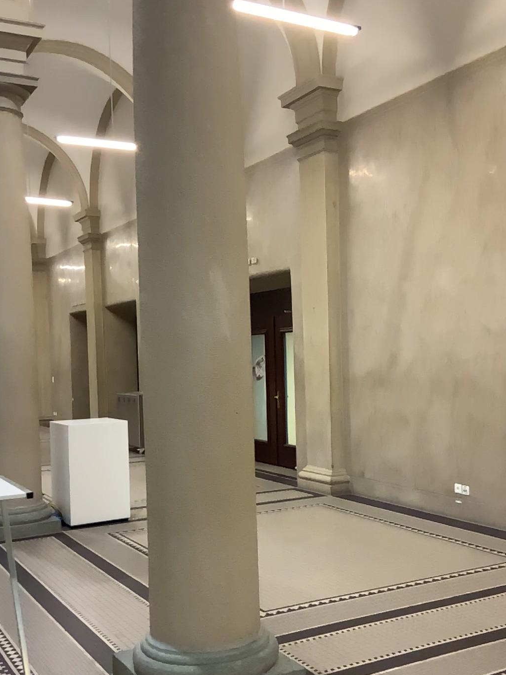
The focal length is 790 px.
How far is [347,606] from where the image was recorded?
482 cm

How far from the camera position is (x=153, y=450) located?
3663 millimetres

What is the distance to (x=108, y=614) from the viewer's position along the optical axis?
4.75 metres

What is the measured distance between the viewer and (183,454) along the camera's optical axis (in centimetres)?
364

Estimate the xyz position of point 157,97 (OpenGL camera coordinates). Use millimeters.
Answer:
(-433, 1084, -3653)

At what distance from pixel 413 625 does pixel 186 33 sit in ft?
11.1

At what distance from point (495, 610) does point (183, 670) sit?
85.1 inches

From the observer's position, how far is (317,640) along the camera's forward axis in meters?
4.27

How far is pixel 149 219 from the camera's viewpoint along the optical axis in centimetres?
367

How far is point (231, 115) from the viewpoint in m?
3.77

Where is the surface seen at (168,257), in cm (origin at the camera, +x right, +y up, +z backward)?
(-39, 36, -365)

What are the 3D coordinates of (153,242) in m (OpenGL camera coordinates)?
(-0.45, 0.43, -3.66)

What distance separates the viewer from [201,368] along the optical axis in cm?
365

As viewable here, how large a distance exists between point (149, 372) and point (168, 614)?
44.5 inches

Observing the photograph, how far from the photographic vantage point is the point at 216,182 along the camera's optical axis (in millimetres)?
3708
